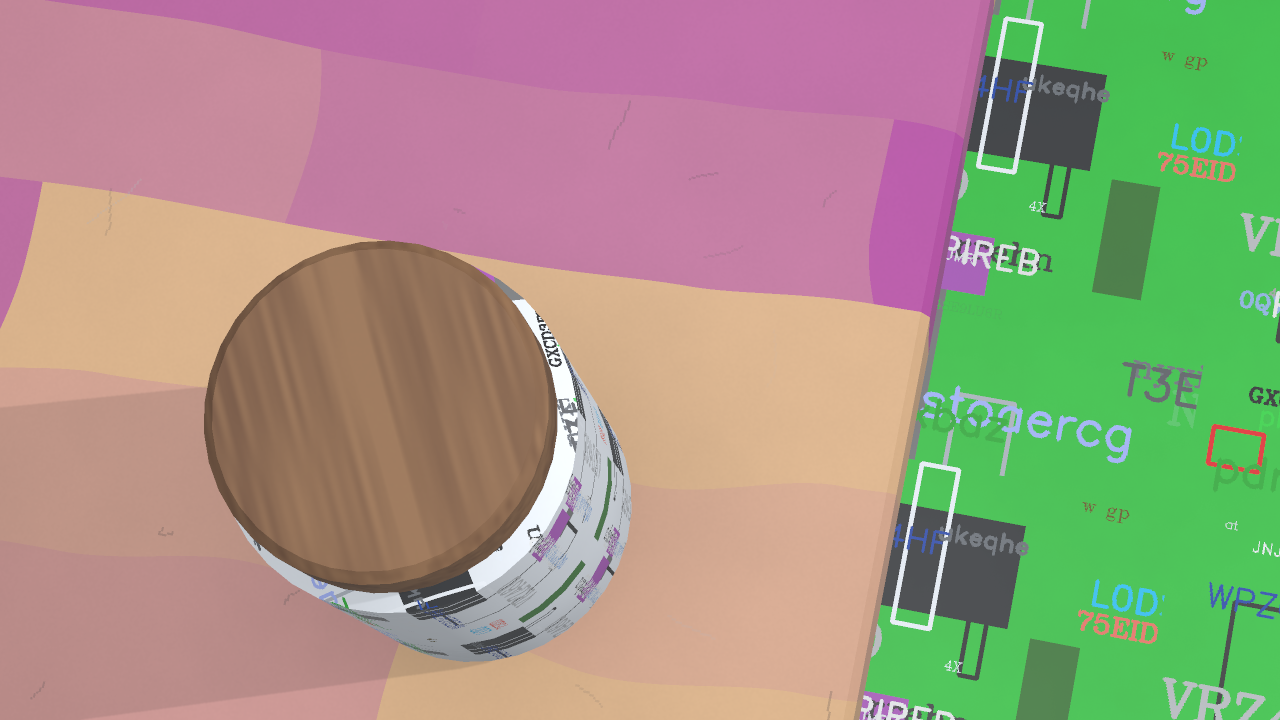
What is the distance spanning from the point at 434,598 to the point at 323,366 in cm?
4.6

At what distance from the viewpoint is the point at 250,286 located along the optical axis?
0.570m

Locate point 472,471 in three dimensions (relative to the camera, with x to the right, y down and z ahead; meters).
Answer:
(-0.028, 0.019, 0.443)

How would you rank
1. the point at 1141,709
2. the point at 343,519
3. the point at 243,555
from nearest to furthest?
the point at 343,519 → the point at 243,555 → the point at 1141,709

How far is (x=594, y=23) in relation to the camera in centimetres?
57.4

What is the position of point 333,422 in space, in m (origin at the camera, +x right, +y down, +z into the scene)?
(-0.053, 0.011, 0.447)

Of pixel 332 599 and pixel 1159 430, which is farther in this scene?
pixel 1159 430

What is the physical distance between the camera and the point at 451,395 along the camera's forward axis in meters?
0.446

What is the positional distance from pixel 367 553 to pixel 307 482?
16mm

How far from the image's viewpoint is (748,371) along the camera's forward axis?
0.554 m

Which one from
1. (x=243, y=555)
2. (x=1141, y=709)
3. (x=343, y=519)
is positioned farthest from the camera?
(x=1141, y=709)

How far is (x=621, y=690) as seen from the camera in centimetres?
54.2

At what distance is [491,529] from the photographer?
1.449 ft

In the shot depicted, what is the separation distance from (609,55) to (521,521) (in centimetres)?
15.4

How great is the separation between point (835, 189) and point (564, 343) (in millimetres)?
67

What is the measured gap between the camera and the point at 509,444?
0.443m

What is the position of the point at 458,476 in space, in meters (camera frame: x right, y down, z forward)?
(-0.031, 0.020, 0.443)

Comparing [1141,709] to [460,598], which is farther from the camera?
[1141,709]

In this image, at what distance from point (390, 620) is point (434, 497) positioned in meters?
0.038

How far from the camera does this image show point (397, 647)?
549 millimetres

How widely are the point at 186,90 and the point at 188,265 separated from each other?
1.59 inches

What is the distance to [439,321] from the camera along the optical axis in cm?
44.9

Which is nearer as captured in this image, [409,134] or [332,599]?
[332,599]
